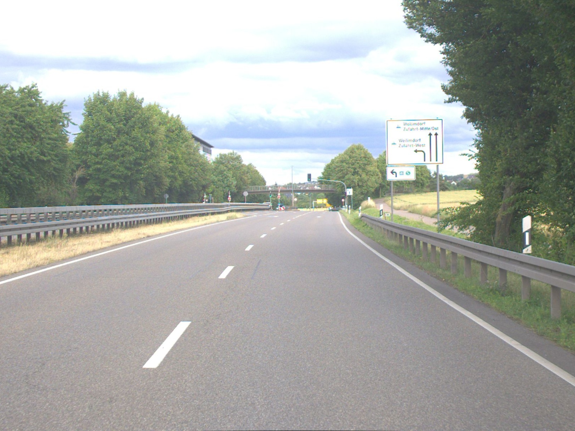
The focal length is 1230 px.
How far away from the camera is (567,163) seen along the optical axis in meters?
28.2

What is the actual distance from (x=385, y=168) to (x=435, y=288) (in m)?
34.3

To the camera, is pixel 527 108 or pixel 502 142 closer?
pixel 527 108

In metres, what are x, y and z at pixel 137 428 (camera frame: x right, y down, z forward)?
(-0.98, 1.39, 8.09)

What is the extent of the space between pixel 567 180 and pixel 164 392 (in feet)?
67.2

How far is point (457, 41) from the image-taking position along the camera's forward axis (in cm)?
3280

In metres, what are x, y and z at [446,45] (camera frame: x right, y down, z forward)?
(4.53, -4.82, 35.12)

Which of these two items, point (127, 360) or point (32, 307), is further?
point (32, 307)

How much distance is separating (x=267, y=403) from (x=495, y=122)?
3013cm

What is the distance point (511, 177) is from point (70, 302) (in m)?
19.2

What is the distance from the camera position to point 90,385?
989 centimetres

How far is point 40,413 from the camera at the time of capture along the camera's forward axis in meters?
8.52

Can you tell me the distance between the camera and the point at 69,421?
8.35 meters

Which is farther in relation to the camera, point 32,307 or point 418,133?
point 418,133

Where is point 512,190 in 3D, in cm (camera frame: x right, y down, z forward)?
(640, -71, 3500)

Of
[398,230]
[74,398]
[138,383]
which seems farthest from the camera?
[398,230]

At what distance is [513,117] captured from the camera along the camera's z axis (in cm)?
3437

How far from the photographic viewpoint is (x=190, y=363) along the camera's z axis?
11.2 meters

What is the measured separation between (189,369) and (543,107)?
866 inches

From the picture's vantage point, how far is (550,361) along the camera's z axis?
11.5 m

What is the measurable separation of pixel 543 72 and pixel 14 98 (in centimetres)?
4840

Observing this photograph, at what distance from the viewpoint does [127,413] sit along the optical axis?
864 cm

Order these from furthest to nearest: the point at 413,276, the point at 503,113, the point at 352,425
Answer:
the point at 503,113 → the point at 413,276 → the point at 352,425
